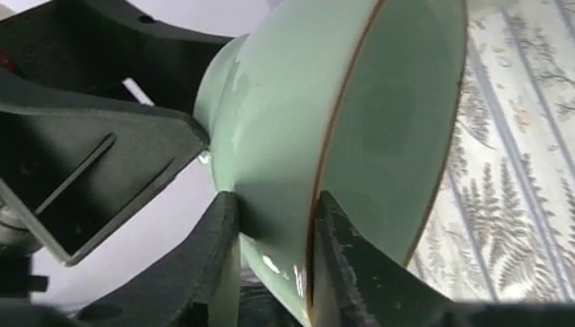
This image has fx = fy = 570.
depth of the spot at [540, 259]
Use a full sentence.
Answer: Looking through the camera, the spot at [540, 259] is about 30.2 cm away.
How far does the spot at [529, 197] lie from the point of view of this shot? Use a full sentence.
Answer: The spot at [529, 197] lies at roughly 30.1 cm from the camera.
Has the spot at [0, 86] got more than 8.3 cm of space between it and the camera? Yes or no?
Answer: Yes
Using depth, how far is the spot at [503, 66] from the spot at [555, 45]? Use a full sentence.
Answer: The vector from the spot at [503, 66] to the spot at [555, 45] has a length of 4.2 cm.
